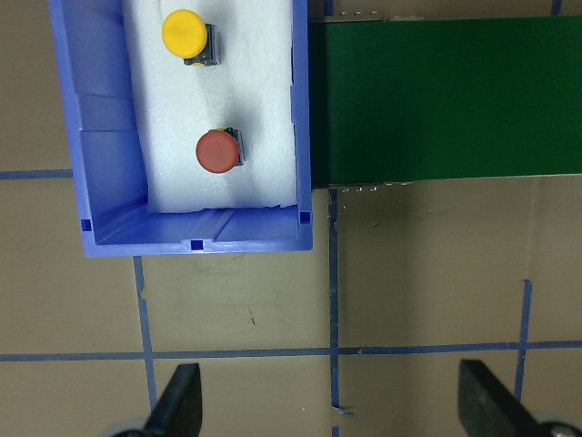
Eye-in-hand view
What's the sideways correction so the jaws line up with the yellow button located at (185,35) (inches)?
That's 4.2 in to the left.

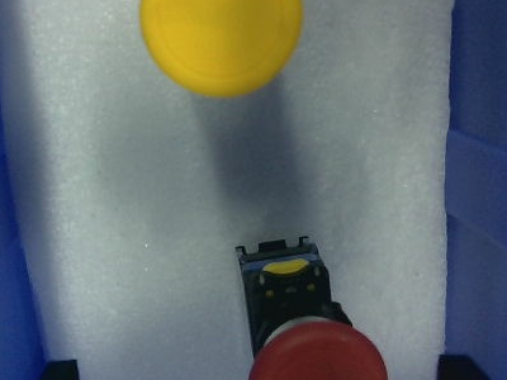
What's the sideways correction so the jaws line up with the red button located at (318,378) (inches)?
That's 0.7 in to the right.

